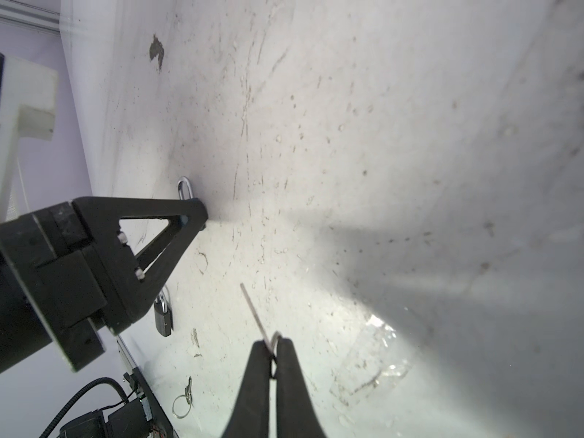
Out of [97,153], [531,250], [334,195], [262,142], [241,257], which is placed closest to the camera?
[531,250]

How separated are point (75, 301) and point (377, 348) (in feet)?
0.415

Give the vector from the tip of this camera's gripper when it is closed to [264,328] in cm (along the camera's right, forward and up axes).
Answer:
(-0.8, 6.0, -1.6)

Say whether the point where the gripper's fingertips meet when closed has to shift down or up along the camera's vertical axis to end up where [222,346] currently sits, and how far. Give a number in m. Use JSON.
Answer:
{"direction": "down", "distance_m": 0.050}

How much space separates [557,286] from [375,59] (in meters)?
0.078

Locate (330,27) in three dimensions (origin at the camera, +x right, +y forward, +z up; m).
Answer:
(0.014, 0.093, 0.068)

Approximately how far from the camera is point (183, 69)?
6.65 inches

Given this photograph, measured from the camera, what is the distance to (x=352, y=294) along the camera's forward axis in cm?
10.8

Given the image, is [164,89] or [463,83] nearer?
[463,83]

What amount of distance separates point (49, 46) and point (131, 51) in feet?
1.816

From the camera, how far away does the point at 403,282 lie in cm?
9.2

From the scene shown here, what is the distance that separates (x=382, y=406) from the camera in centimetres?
10.8

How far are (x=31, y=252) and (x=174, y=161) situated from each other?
0.132 metres

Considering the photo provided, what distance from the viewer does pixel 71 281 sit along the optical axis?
9.5cm

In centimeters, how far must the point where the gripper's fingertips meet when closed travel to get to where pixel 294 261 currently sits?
4.4

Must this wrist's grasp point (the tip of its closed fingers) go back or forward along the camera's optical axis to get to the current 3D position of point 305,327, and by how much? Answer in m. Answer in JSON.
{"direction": "forward", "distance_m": 0.035}

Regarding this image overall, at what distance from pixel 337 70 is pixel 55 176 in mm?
738

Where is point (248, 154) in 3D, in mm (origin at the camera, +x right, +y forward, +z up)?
(-25, 137, 35)

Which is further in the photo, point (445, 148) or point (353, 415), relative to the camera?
point (353, 415)

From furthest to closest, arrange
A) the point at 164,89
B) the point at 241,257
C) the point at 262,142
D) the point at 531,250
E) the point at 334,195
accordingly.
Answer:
the point at 164,89 > the point at 241,257 > the point at 262,142 > the point at 334,195 > the point at 531,250

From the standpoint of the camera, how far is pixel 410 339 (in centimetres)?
9.5

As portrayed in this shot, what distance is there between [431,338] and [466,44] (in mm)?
85

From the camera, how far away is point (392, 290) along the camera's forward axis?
0.315 feet

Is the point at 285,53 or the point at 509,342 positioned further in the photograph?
the point at 285,53

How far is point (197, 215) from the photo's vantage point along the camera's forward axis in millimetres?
174

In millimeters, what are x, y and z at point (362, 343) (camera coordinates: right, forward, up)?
(29, 109, -49)

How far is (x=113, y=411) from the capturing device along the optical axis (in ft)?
1.362
